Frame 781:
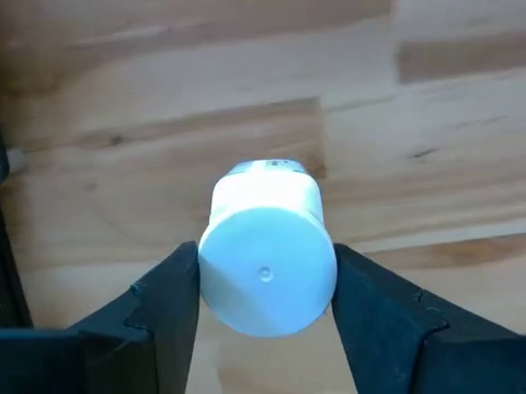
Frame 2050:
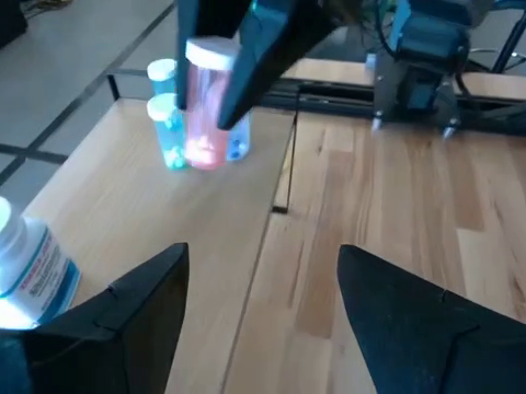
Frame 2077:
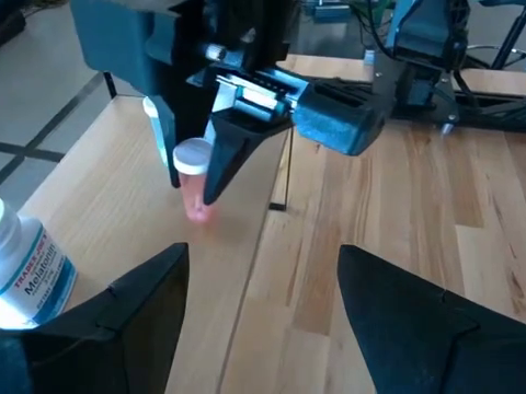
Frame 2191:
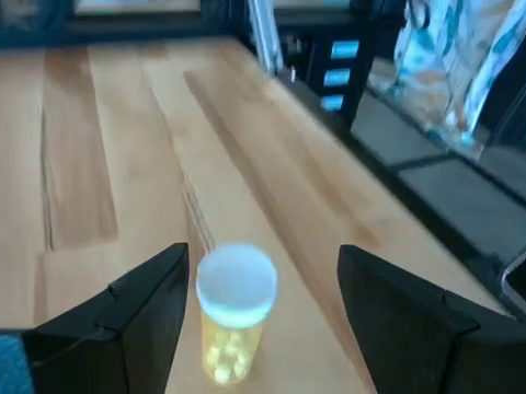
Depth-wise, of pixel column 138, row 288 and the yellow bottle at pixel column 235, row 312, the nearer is pixel column 138, row 288.
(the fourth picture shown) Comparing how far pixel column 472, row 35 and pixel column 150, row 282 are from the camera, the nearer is pixel column 150, row 282.
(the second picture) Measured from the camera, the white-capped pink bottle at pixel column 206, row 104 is 165 mm away.
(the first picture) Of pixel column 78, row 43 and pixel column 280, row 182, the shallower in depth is pixel column 280, row 182.
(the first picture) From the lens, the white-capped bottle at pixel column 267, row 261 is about 97 mm away.
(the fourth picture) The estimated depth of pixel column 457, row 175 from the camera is 1880 mm.
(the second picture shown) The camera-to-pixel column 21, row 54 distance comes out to 2539 mm.
